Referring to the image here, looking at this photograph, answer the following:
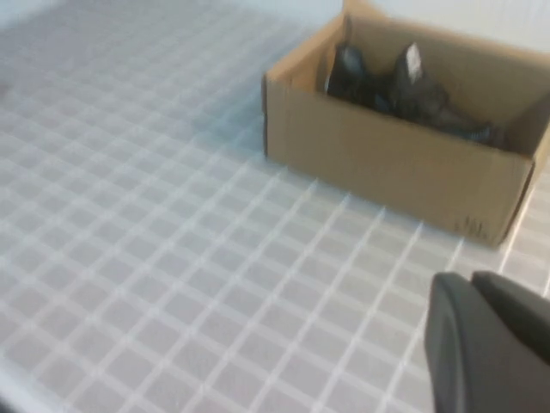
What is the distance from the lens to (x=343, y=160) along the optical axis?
0.637 metres

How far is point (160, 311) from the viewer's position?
53.5cm

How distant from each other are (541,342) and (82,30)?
1.080 metres

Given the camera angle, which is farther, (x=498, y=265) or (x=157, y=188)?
(x=157, y=188)

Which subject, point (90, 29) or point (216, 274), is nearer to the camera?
point (216, 274)

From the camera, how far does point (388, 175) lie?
1.999 feet

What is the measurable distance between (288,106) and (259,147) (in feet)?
0.367

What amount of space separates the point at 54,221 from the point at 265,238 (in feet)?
0.848

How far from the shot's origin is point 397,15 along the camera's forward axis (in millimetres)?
899

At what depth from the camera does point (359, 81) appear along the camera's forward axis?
0.712m

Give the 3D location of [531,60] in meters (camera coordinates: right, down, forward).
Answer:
(0.323, -0.185, 0.638)

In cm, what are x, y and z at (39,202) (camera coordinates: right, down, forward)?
(-28.8, -1.2, 65.7)

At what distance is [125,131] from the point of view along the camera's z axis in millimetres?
765

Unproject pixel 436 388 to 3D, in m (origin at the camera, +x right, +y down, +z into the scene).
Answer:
(0.036, 0.037, 0.110)

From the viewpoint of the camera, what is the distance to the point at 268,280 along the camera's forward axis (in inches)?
22.11

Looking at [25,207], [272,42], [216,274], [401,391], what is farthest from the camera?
[272,42]

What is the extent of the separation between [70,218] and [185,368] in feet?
0.856

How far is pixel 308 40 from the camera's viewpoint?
692 mm

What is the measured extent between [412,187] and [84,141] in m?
0.461

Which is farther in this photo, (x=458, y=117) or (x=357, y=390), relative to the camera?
(x=458, y=117)

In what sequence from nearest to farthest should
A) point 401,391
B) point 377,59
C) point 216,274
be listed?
1. point 401,391
2. point 216,274
3. point 377,59

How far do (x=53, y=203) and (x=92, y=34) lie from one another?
18.66 inches

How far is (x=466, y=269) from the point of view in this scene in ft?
1.870
